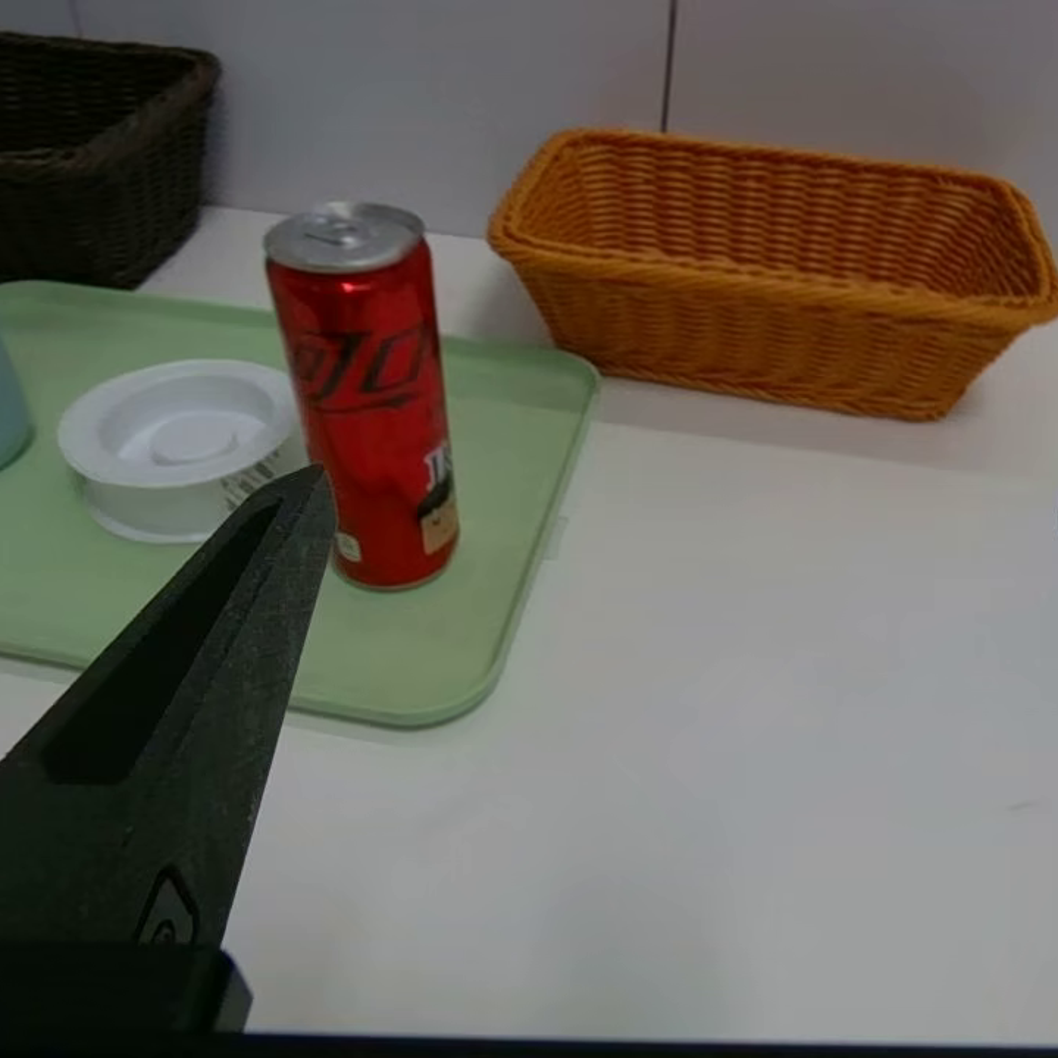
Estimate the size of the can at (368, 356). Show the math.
True size: about 15.2 cm
Edges: (333, 204), (422, 581)
Apparent size = sqrt((422 - 333)^2 + (581 - 204)^2) = 387 px
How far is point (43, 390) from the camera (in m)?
0.506
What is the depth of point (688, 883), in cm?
31.4
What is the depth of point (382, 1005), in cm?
27.9
